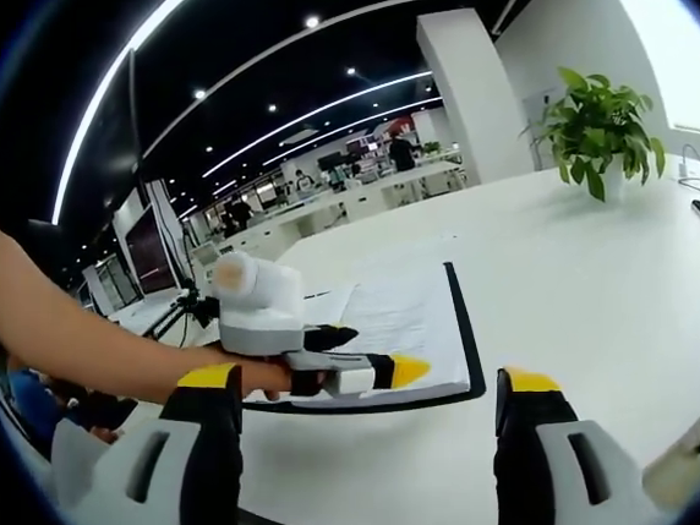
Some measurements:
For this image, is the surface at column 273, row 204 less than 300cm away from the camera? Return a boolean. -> false
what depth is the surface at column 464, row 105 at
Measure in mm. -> Around 2157mm.
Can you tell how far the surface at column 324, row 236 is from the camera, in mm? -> That's 1159mm.
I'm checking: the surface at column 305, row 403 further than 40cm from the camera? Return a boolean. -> false
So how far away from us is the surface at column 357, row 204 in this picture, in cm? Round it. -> It's 252cm away.
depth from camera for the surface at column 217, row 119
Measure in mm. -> Close to 3503mm.
